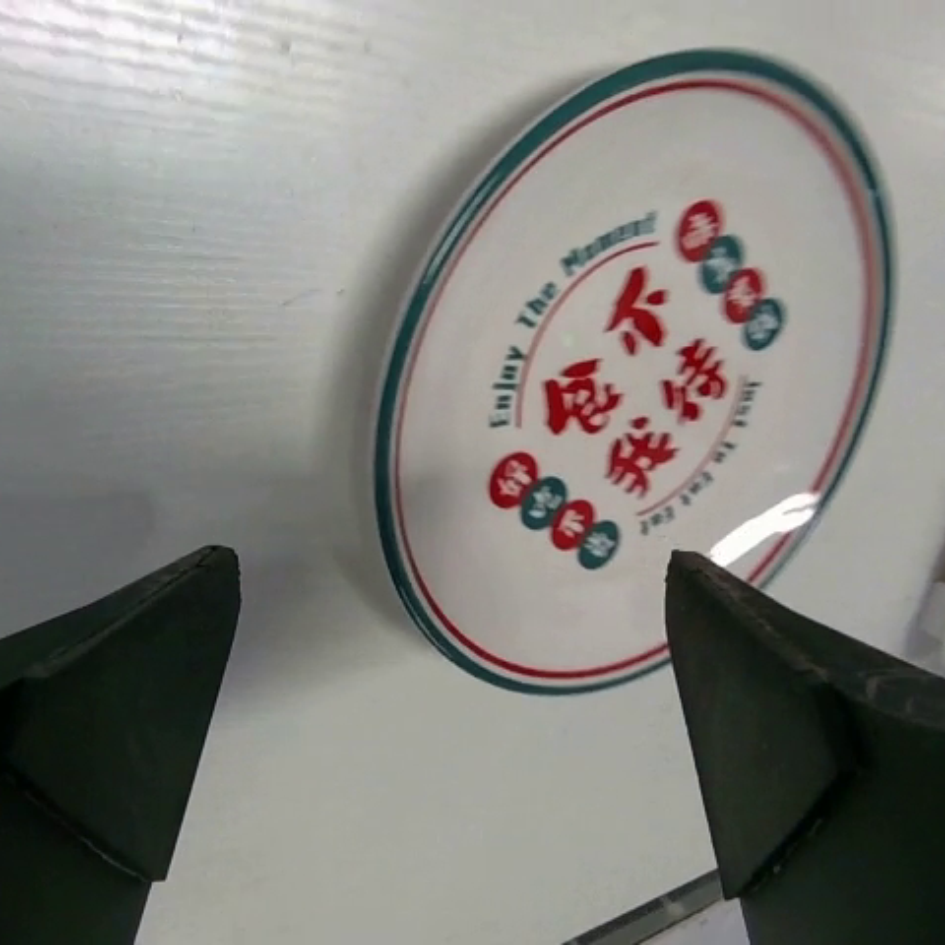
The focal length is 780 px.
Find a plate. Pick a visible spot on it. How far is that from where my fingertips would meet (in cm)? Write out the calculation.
Where the fingertips would meet: at (447, 567), depth ≈ 14.9 cm
Plate: at (636, 355), depth ≈ 24.6 cm
Ahead = object depth − fingertip depth = 24.6 − 14.9 = 9.7 cm
Right of the fingertips ≈ 5.7 cm
Down from the fingertips ≈ -5.6 cm
Distance = √(ahead² + right² + down²) = √(9.7² + 5.7² + (-5.6)²) = 12.6 cm
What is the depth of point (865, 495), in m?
0.350
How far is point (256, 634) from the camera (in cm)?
21.7
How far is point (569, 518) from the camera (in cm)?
25.8
